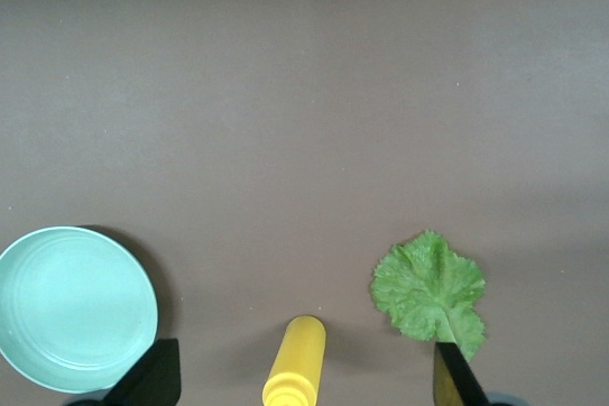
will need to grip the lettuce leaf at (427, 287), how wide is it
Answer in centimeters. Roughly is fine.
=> The lettuce leaf at (427, 287): about 14 cm.
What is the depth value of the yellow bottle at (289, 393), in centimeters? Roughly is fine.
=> Its depth is about 36 cm.
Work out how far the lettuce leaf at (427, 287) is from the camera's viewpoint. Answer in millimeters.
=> The depth is 490 mm.
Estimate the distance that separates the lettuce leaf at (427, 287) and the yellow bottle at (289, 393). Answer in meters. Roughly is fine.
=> About 0.20 m apart.
